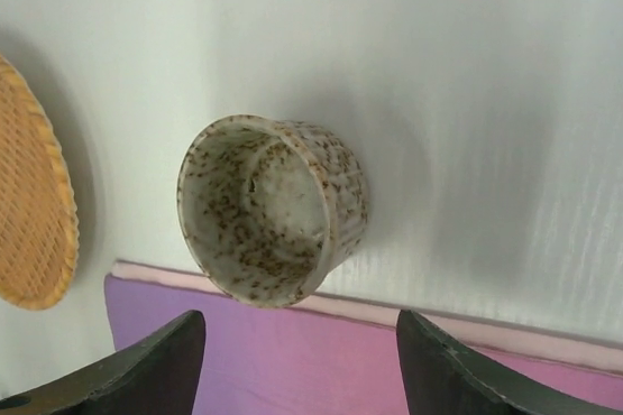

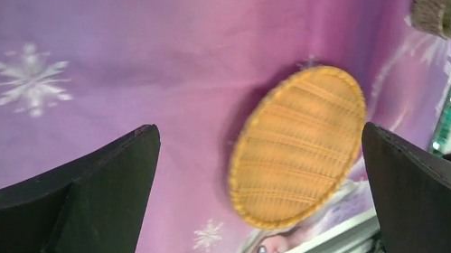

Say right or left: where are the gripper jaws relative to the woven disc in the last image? left
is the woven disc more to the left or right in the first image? left
